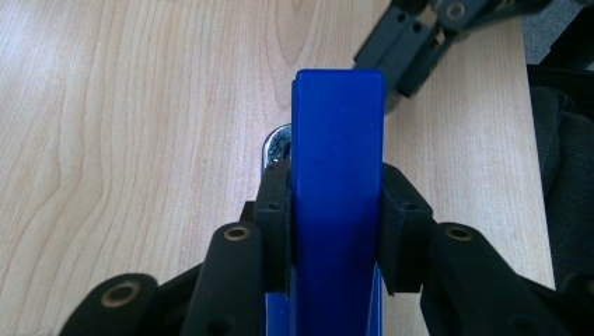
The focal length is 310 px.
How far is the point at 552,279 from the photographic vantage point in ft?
0.463

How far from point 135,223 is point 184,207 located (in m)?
0.026

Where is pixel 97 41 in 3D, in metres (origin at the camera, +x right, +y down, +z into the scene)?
(-0.123, -0.078, 0.185)

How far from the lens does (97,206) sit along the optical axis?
0.157 metres

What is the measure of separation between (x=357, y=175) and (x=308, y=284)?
3.0cm

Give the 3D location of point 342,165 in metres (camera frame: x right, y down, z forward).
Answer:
(0.010, -0.001, 0.070)

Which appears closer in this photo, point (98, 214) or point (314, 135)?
point (314, 135)

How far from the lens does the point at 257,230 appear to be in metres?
0.065

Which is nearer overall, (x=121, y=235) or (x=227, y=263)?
(x=227, y=263)

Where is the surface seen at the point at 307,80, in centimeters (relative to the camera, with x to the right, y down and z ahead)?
(0.2, -2.0, 7.0)

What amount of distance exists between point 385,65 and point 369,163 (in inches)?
2.02

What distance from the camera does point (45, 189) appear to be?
0.527 feet

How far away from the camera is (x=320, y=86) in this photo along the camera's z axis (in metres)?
0.070

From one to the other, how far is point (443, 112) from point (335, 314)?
0.427 feet

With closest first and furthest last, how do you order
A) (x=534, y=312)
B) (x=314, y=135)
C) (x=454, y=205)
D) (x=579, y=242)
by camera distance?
(x=534, y=312), (x=314, y=135), (x=454, y=205), (x=579, y=242)

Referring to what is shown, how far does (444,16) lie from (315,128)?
6.2cm

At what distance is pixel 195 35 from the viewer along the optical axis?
0.184m

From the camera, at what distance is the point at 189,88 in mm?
174

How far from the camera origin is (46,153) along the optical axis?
0.545 feet

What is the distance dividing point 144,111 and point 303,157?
0.449 ft

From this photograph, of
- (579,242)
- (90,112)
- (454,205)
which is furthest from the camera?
(579,242)

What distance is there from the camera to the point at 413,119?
6.46 inches

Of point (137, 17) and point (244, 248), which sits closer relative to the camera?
point (244, 248)
